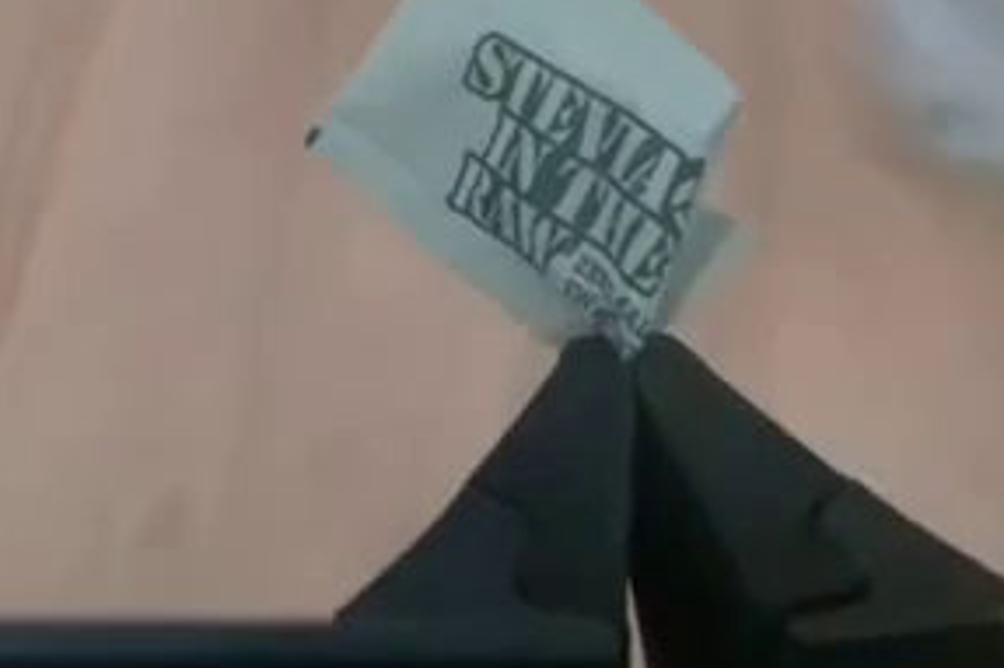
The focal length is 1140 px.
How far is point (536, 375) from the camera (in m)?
0.205
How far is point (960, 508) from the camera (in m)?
0.197
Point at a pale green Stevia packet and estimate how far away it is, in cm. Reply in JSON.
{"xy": [526, 120], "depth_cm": 10.9}
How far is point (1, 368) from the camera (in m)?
0.203
